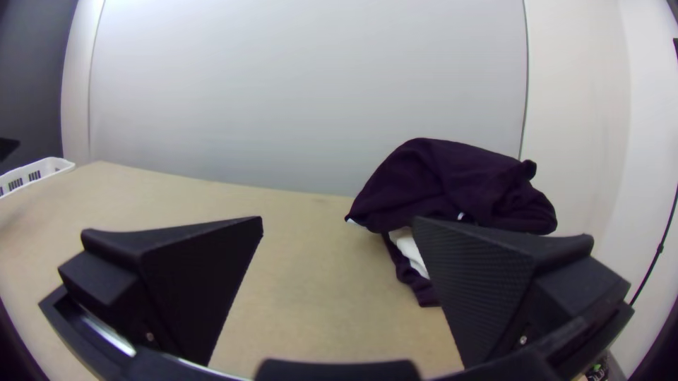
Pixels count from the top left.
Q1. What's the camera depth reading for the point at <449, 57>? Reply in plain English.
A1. In this image, the depth of the point at <449, 57> is roughly 588 mm.

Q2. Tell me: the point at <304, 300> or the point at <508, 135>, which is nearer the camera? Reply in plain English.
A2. Looking at the point at <304, 300> and the point at <508, 135>, what sits nearer the lens is the point at <304, 300>.

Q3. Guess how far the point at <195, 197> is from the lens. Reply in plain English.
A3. By my estimate, the point at <195, 197> is 462 mm from the camera.

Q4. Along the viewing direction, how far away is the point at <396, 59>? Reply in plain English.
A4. Measured from the camera, the point at <396, 59> is 601 mm away.

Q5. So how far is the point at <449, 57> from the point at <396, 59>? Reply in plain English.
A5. In the real scene, the point at <449, 57> and the point at <396, 59> are separated by 158 mm, point to point.

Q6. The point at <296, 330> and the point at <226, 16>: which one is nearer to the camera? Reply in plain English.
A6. Comparing how far the point at <296, 330> and the point at <226, 16> are from the camera, the nearer is the point at <296, 330>.

